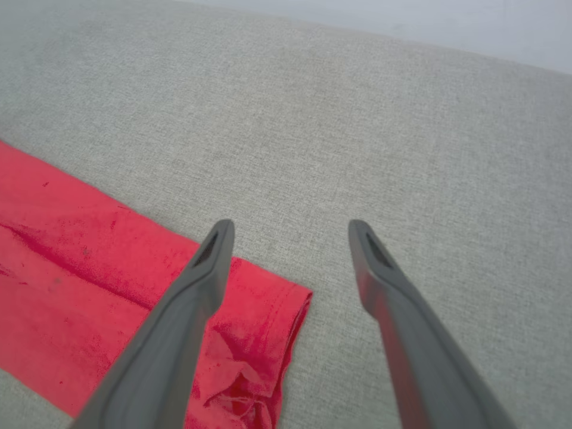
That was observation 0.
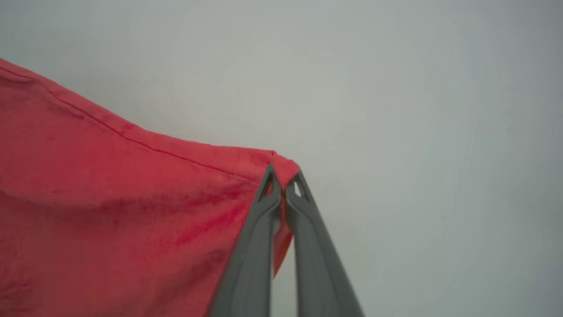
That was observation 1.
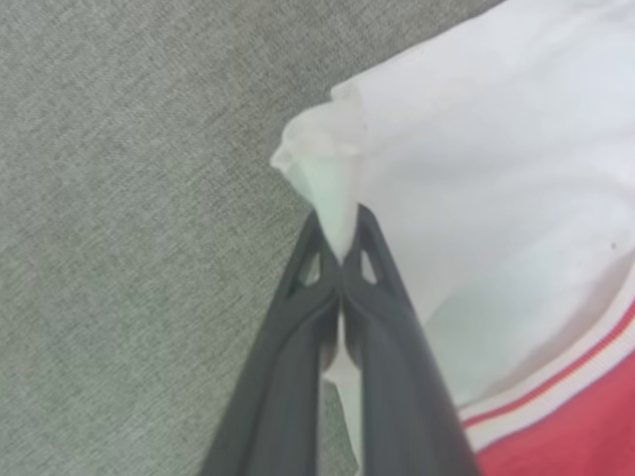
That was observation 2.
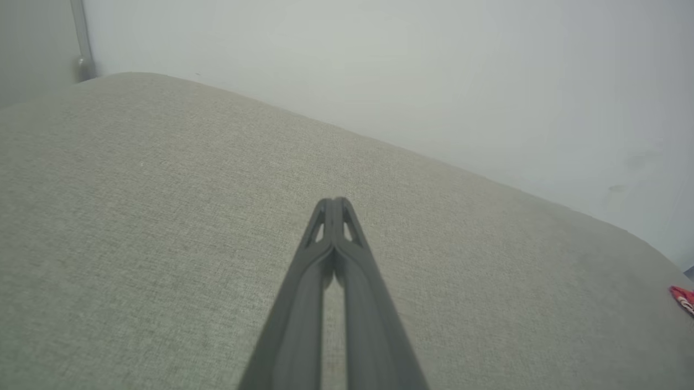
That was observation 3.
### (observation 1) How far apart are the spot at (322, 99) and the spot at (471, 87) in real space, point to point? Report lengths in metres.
0.180 meters

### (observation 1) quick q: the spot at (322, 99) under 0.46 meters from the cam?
yes

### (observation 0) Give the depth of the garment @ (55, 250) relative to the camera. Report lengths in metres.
0.220 meters

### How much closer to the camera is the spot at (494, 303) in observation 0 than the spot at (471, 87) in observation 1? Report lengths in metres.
0.056 meters

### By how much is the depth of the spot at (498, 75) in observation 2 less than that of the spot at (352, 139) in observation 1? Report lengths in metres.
0.117 meters

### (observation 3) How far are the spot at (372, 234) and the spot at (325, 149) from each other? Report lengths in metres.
0.159 meters

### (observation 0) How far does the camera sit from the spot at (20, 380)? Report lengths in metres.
0.187 meters

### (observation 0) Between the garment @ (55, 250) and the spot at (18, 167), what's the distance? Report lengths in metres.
0.102 meters

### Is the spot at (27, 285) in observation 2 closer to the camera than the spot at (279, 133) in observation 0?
yes

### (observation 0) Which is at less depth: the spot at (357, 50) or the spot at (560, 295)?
the spot at (560, 295)

